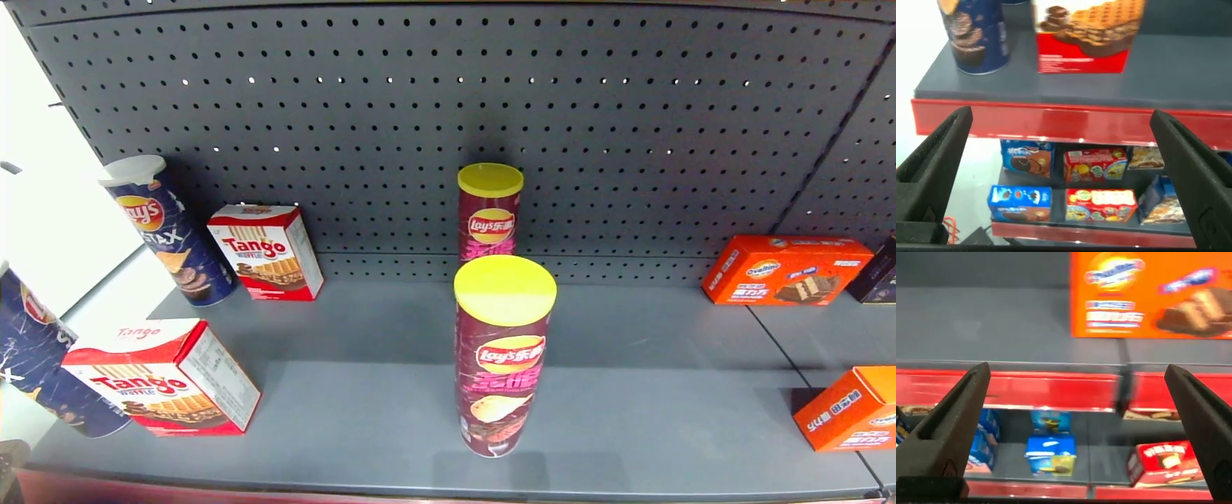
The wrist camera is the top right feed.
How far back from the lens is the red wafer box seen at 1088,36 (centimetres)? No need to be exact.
23 centimetres
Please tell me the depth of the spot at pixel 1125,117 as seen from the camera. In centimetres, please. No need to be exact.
24 centimetres
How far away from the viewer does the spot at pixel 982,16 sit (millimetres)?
210 millimetres
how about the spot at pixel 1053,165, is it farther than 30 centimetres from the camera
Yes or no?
yes
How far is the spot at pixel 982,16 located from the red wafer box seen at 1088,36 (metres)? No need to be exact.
0.10 metres
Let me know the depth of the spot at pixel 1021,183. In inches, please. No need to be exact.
24 inches
